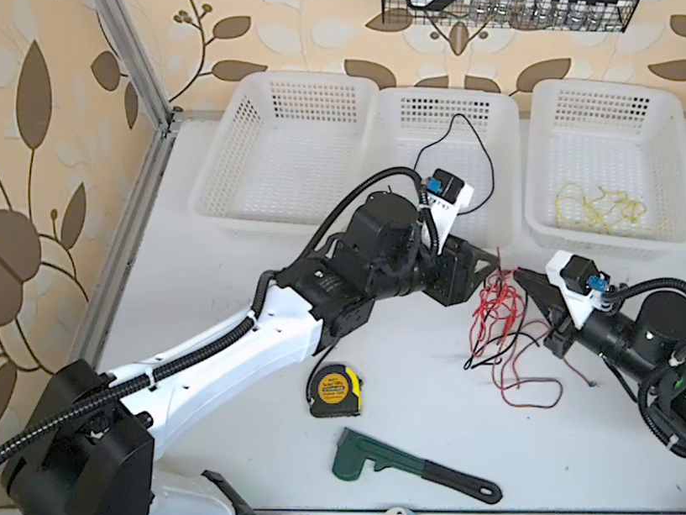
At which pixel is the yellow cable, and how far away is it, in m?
(611, 212), 1.058 m
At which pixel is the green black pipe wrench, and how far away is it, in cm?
(355, 449), 81.9 cm
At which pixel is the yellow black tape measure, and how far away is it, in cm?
(337, 391), 85.2 cm
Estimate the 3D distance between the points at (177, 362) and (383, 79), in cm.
77.7
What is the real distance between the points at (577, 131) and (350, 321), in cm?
71.9
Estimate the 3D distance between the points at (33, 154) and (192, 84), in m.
0.379
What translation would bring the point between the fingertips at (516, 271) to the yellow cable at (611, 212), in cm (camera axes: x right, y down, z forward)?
20.8, -5.9, 28.6
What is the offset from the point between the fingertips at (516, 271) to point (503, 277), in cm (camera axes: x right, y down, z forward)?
-1.7, 0.8, 0.2
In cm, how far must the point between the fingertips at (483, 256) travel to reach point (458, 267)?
11.1
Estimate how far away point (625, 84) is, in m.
1.192
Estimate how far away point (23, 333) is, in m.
0.854
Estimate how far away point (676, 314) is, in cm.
62.1
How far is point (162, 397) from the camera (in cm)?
45.2
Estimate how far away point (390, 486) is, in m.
0.813
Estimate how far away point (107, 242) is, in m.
1.092
